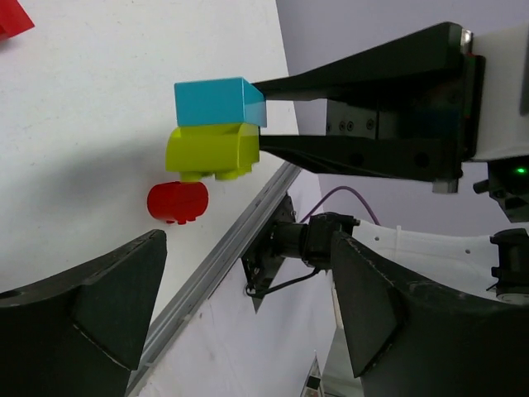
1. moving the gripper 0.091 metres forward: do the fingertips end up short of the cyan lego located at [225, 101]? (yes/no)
no
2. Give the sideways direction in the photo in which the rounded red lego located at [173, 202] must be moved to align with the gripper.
right
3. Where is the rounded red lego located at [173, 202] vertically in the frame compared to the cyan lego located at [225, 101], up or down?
down
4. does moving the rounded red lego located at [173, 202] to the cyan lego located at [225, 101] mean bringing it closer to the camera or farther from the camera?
closer
